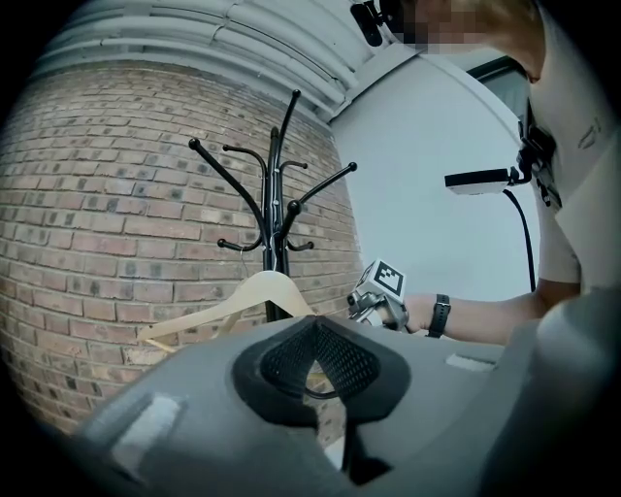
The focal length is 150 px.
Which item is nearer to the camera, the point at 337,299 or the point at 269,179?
the point at 269,179

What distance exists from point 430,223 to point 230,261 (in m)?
0.871

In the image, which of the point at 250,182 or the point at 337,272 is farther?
the point at 337,272

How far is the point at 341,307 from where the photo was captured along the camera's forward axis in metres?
0.658

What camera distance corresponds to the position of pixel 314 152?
83.7 cm

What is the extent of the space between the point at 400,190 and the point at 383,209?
14.1 centimetres

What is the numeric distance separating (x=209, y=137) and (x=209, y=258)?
0.478 meters

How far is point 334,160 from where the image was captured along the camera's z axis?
97.3 cm

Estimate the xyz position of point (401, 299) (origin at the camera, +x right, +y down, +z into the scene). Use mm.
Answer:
(139, 82, 201)

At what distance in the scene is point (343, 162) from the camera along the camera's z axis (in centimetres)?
101.2

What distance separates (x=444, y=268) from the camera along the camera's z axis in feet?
1.784

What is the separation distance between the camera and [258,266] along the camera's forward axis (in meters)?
0.462

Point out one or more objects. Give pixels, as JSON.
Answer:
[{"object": "hanger", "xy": [254, 296]}]

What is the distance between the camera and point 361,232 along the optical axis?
889 millimetres

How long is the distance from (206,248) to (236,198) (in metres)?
0.202

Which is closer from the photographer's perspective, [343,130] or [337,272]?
[337,272]

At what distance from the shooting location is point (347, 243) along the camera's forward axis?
813 millimetres

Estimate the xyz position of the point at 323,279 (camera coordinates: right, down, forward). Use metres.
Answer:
(0.050, 0.140, 0.630)
